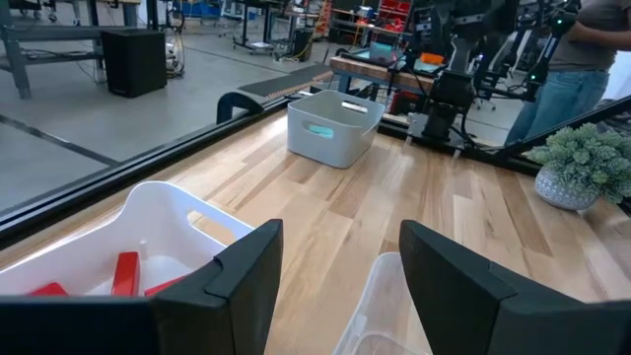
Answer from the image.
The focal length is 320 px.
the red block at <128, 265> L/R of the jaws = left
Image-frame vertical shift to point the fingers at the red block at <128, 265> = down
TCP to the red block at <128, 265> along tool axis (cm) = 12.6
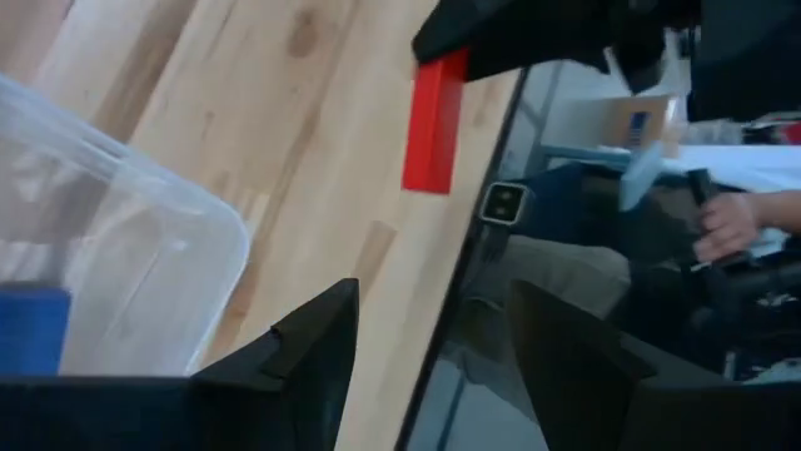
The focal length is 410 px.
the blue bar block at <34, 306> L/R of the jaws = left
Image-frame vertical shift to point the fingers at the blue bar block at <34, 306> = down
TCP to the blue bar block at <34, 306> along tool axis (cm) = 6.4
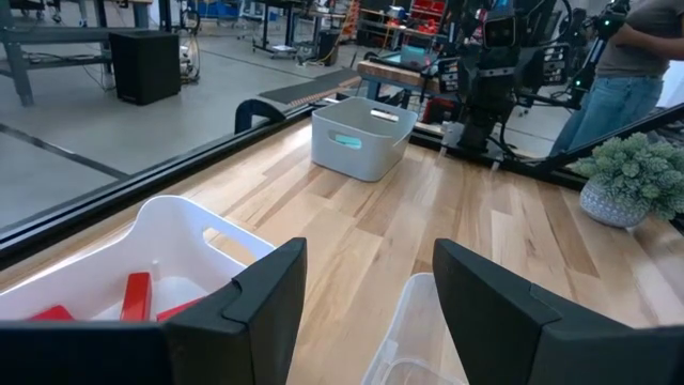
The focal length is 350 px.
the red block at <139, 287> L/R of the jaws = left
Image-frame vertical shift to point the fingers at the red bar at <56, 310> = down
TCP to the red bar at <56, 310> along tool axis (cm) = 9.2
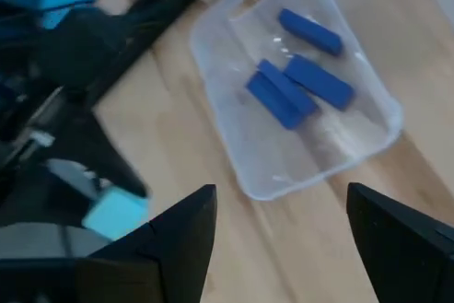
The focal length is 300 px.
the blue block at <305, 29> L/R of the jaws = right
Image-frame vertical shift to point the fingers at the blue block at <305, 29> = up
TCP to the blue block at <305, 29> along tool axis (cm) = 23.4
